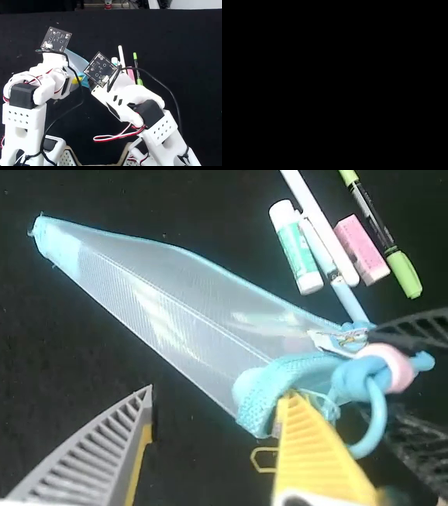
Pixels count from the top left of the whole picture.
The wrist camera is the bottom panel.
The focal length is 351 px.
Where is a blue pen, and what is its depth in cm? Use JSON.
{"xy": [341, 291], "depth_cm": 26.1}
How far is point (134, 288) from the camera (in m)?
0.19
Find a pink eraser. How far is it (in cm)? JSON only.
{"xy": [362, 249], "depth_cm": 26.2}
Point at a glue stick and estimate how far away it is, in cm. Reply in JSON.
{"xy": [297, 247], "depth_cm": 26.2}
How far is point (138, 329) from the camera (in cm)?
18.6
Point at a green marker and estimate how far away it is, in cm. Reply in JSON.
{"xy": [378, 226], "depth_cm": 27.0}
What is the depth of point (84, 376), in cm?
27.8
